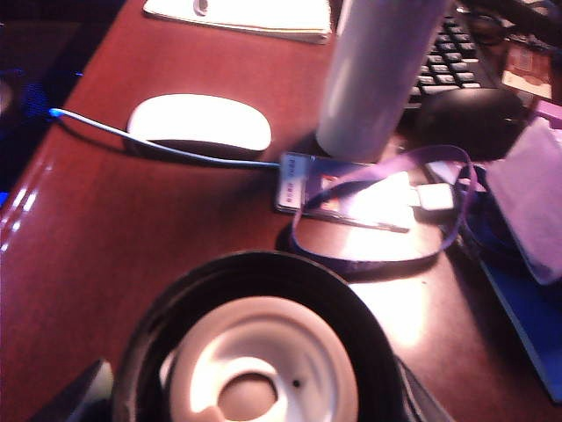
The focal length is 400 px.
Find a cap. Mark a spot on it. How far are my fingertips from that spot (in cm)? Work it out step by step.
Where the fingertips would meet: pixel (248, 365), depth ≈ 9.6 cm
Cap: pixel (255, 352), depth ≈ 9.4 cm
Ahead = object depth - fingertip depth = 9.4 - 9.6 = -0.2 cm
Right of the fingertips ≈ 0.2 cm
Down from the fingertips ≈ -0.3 cm
Distance = √(ahead² + right² + down²) = √((-0.2)² + 0.2² + (-0.3)²) = 0.4 cm
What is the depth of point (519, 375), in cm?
23.7
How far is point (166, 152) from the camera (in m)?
0.316
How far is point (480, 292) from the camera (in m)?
0.273
